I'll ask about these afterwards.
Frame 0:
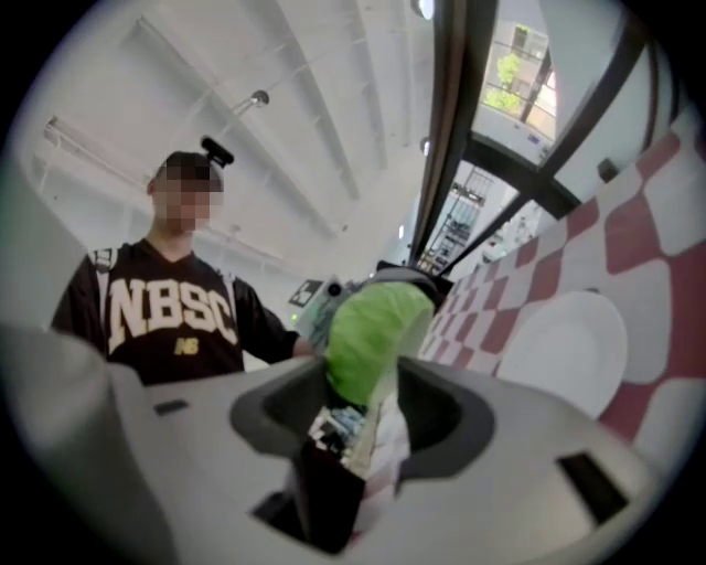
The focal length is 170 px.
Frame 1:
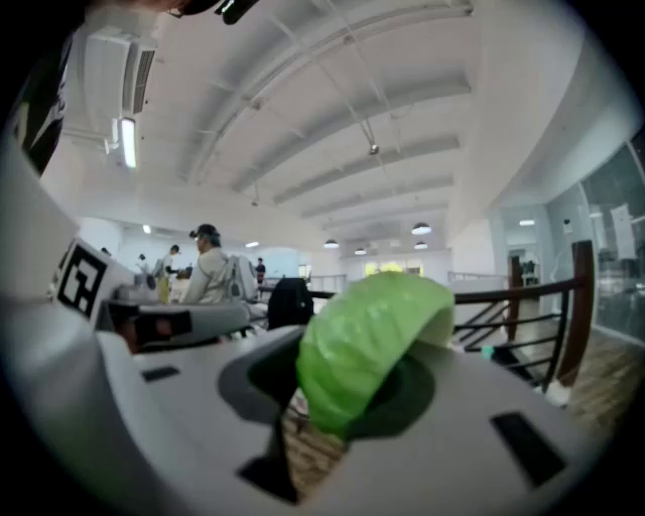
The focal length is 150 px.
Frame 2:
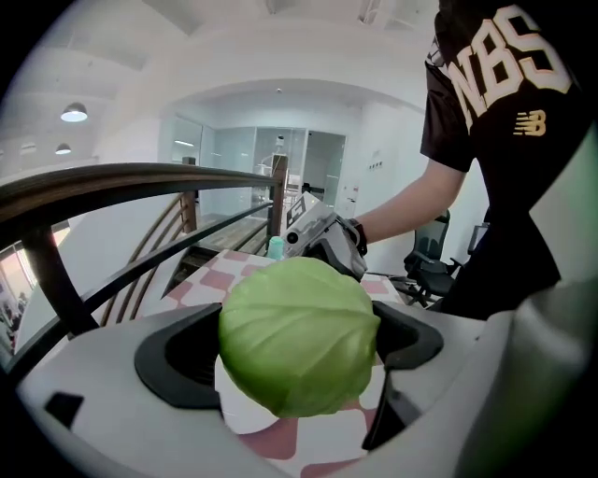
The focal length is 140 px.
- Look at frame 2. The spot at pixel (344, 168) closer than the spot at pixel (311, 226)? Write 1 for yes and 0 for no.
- 0
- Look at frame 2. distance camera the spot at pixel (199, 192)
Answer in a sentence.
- The distance from the camera to the spot at pixel (199, 192) comes out to 3.33 metres.
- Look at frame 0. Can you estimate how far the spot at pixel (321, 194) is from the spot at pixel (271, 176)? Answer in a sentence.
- distance from the spot at pixel (271, 176) to the spot at pixel (321, 194) is roughly 1.56 metres
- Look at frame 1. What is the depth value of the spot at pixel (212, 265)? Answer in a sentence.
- The camera sees the spot at pixel (212, 265) at a depth of 1.13 metres.
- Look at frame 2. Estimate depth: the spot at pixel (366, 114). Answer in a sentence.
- The spot at pixel (366, 114) appears at a camera distance of 2.23 metres.
